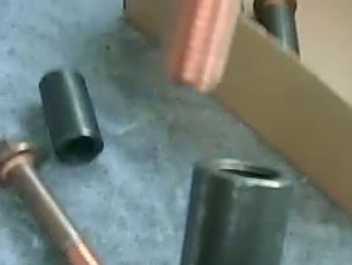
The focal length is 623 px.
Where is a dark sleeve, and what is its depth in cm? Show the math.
Position in the image: (238, 233)
Edges: (183, 242), (282, 256)
Span in the image = sqrt((282 - 183)**2 + (256 - 242)**2) = 100 px
Actual span ~ 1.7 cm
Depth = focal length * actual span / span in the image = 623 * 1.7 / 100 = 10.6 cm
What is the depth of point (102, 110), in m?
0.251
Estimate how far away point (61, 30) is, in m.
0.273
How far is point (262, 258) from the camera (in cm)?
10.4
